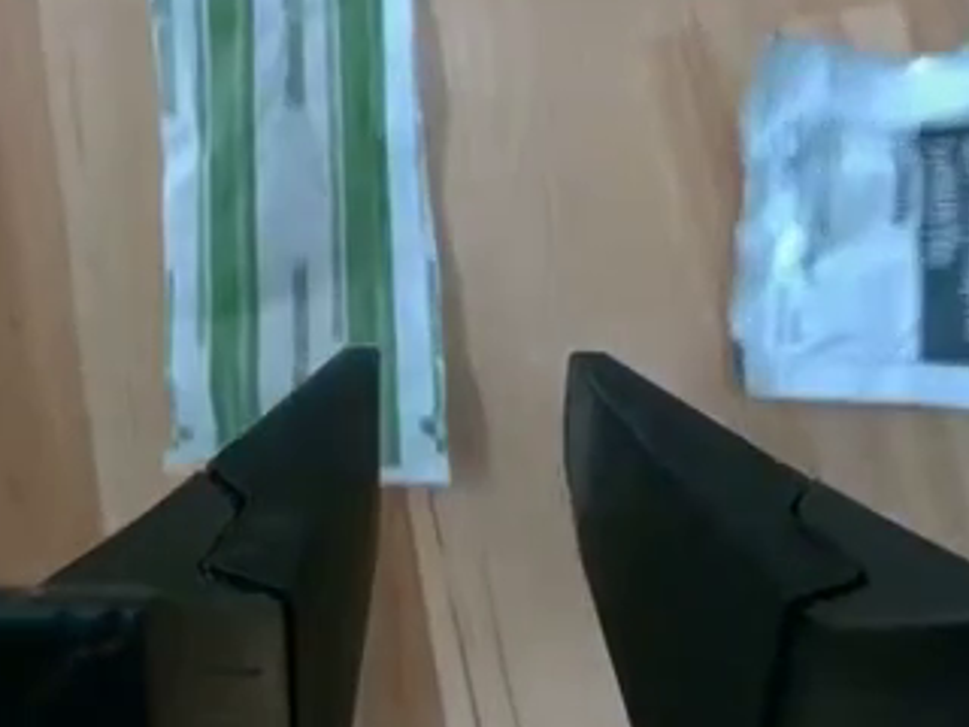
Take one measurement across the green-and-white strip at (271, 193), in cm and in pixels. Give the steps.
True size ≈ 4.0 cm
Edge pixels: (163, 198), (429, 187)
Size in pixels = √((429 − 163)² + (198 − 187)²) = 266 px
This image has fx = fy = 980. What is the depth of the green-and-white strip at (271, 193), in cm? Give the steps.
Depth = focal length × true size / size in pixels = 980 × 4.0 / 266 = 14.7 cm
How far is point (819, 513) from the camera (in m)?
0.07
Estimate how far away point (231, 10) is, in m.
0.15
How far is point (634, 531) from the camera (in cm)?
8.5
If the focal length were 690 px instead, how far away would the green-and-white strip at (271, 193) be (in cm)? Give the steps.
Depth = focal length × true size / size in pixels = 690 × 4.0 / 266 = 10.4 cm
